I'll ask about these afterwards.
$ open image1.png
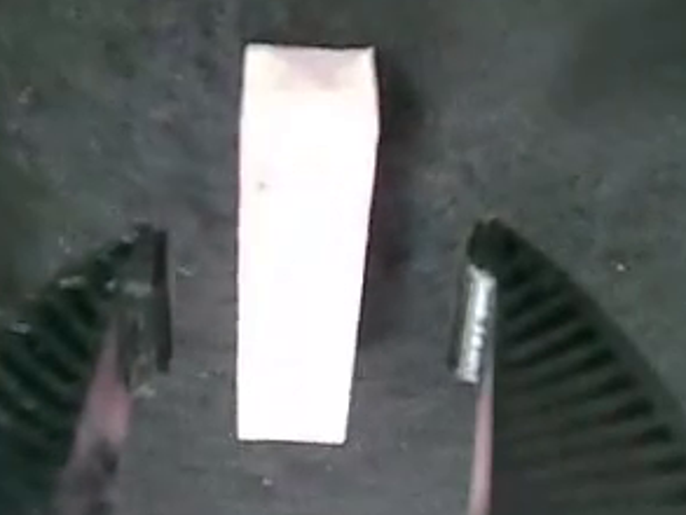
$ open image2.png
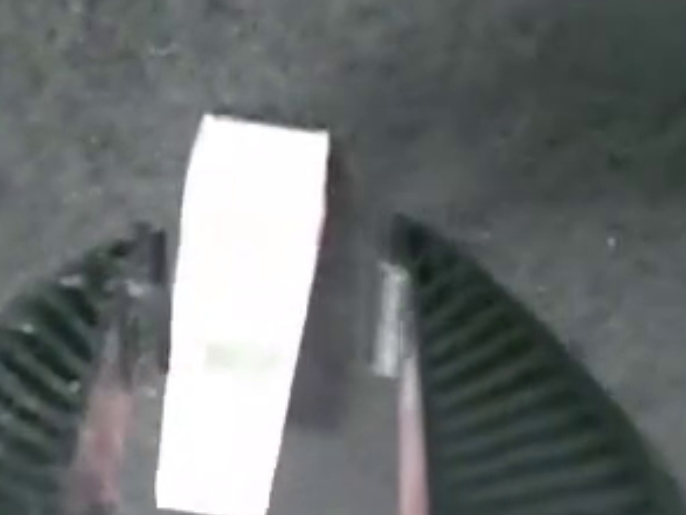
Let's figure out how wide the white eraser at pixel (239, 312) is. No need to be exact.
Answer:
16 mm
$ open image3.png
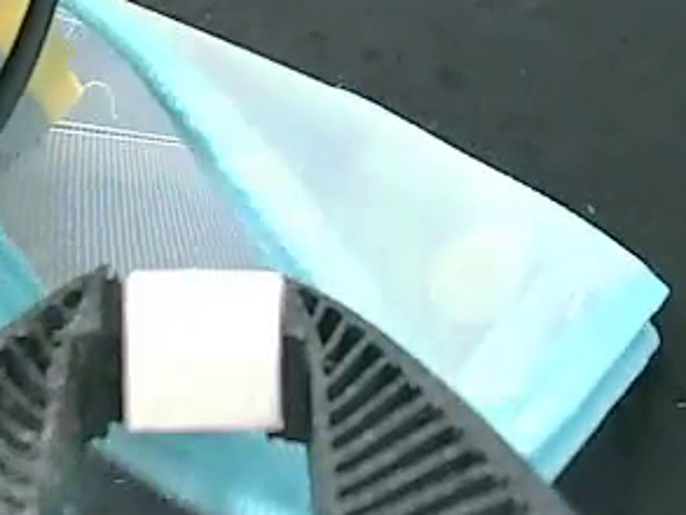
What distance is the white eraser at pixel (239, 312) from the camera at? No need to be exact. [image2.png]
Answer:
122 mm
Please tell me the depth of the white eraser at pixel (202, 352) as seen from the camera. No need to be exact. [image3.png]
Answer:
125 mm
